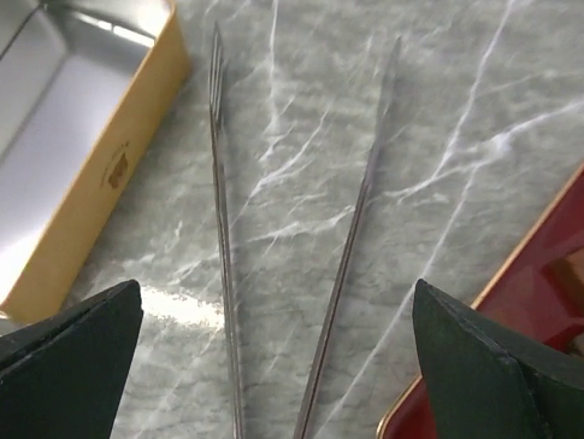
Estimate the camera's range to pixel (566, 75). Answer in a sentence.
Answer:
The depth of pixel (566, 75) is 31.4 centimeters.
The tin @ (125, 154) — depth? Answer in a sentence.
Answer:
The distance between the lens and the tin @ (125, 154) is 26.3 centimeters.
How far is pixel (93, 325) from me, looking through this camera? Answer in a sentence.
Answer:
Pixel (93, 325) sits 11.5 centimeters from the camera.
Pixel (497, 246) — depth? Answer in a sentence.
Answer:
Measured from the camera, pixel (497, 246) is 27.3 centimeters away.
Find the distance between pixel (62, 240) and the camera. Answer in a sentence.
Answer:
In this image, the depth of pixel (62, 240) is roughly 23.2 centimeters.
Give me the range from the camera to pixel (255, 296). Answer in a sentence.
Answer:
The image puts pixel (255, 296) at a depth of 26.0 centimeters.
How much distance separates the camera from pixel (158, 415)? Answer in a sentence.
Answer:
Along the camera's viewing axis, pixel (158, 415) is 23.8 centimeters out.
